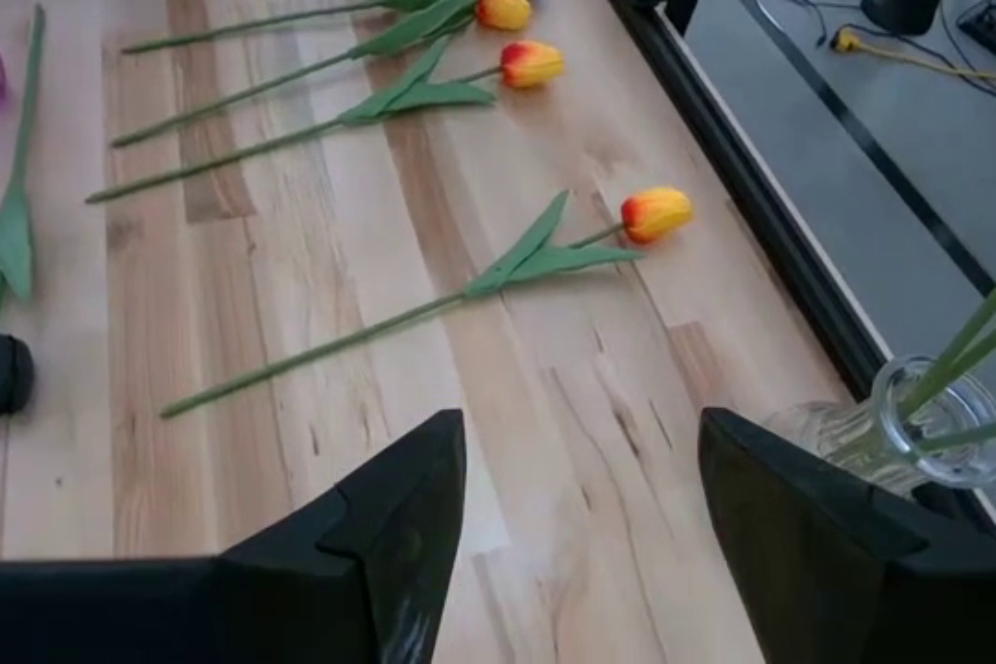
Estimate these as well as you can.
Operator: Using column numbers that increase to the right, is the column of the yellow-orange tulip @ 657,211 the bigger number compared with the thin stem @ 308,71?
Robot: yes
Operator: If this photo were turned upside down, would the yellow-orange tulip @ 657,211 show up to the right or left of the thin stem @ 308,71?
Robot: left
